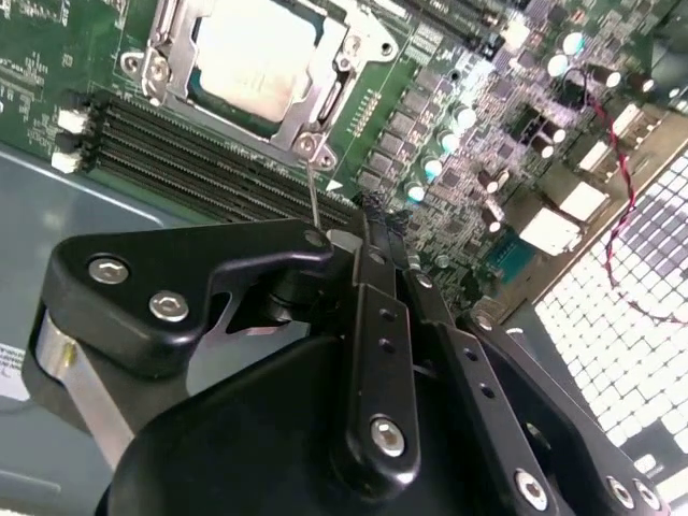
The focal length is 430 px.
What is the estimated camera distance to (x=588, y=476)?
7.8cm

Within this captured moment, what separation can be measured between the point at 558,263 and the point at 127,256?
7.36 inches

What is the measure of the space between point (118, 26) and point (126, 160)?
0.058 metres

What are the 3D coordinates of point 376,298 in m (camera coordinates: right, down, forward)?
(0.008, 0.009, 0.096)

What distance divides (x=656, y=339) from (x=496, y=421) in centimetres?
10.6

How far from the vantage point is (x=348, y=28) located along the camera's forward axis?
17.1cm

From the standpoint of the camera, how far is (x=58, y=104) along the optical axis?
19.2 cm

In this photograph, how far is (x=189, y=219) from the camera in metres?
0.221

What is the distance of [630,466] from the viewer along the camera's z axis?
8.5cm

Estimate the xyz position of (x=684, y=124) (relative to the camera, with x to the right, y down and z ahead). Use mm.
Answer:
(135, -52, 166)

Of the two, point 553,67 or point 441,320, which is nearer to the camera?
point 441,320

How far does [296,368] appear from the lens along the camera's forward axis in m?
0.077

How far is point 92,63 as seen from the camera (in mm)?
182

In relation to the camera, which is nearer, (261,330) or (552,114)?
(261,330)

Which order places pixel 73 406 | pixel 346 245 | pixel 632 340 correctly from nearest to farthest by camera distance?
1. pixel 73 406
2. pixel 346 245
3. pixel 632 340

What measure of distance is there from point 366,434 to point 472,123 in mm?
161

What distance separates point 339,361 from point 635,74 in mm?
187

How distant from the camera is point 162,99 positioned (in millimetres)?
187

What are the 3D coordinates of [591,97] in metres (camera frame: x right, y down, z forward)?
(0.101, -0.064, 0.171)

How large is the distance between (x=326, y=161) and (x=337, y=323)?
12.1 cm

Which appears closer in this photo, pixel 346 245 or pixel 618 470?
pixel 618 470

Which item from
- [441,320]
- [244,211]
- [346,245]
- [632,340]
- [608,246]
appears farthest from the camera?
[244,211]

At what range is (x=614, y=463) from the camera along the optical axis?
83 mm
